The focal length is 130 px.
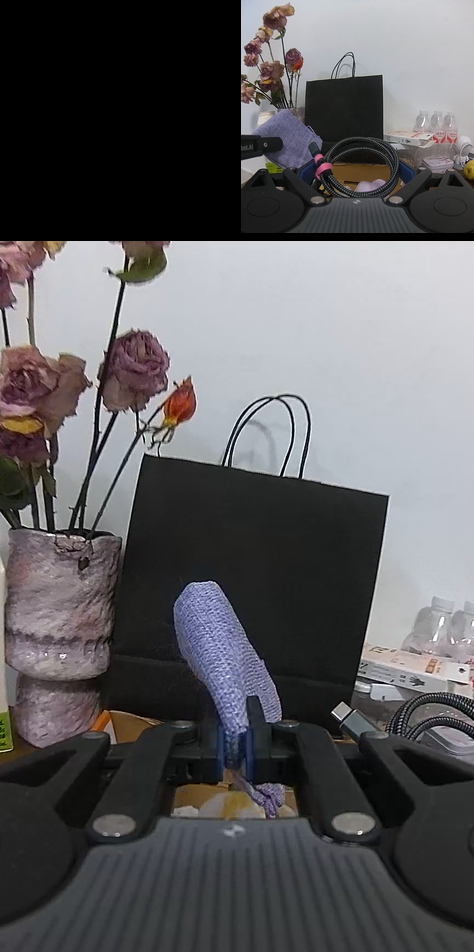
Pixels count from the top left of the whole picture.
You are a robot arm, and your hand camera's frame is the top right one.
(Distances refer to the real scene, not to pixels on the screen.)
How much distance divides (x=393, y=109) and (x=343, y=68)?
9.66 inches

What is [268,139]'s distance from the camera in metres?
0.142

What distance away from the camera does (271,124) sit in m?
0.160

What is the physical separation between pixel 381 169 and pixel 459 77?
0.497 meters

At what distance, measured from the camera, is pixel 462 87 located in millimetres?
428

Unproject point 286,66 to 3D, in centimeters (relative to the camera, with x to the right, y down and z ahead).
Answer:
(-21.2, -15.6, 34.1)

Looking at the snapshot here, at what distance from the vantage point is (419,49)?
44.7 cm

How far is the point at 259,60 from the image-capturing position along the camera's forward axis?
0.550 metres

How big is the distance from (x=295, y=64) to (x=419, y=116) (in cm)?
43.6

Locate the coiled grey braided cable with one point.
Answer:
(362, 164)

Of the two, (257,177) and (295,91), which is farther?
(295,91)

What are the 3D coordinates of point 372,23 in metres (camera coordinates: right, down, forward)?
(0.063, -0.397, 0.464)

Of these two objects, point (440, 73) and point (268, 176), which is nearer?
point (268, 176)

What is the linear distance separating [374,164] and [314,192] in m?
0.330

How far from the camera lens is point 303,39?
509 mm

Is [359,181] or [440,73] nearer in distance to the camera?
[359,181]

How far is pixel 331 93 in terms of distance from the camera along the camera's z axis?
0.399 meters

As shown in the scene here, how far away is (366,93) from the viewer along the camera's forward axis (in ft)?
1.227
